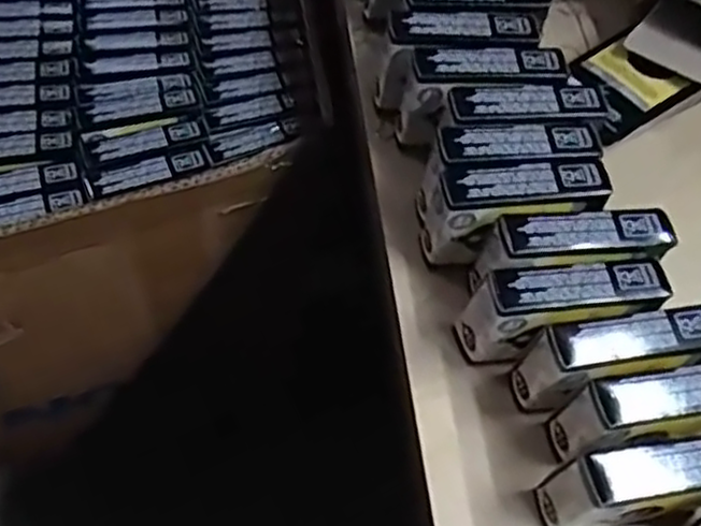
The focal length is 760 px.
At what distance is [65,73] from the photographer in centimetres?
47.3

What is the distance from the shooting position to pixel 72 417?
2.215 ft

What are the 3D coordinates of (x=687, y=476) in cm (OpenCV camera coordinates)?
(12.1, 7.7, 27.5)

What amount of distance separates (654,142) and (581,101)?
8.5 centimetres

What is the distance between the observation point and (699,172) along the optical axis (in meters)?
0.405

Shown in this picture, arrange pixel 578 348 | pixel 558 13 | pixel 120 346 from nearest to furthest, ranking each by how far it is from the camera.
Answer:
pixel 578 348
pixel 558 13
pixel 120 346

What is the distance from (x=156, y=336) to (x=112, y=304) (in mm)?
71

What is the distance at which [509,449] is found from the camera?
0.327 metres

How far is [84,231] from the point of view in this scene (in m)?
0.425

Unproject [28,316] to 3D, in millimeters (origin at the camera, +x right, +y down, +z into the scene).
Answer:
(-208, 34, 488)

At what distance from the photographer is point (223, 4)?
515 millimetres

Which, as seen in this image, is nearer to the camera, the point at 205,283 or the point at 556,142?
the point at 556,142

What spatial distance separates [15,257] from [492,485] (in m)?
0.285

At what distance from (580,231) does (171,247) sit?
0.266 metres

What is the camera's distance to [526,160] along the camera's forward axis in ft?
1.074

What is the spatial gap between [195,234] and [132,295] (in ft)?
0.244

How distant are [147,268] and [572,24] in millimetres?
303

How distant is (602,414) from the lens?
0.932ft

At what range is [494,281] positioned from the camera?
11.86 inches

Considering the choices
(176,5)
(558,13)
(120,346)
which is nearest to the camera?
(558,13)

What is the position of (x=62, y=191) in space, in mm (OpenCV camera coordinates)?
(-162, -40, 426)

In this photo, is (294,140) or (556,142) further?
(294,140)

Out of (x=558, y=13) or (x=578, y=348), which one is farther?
(x=558, y=13)
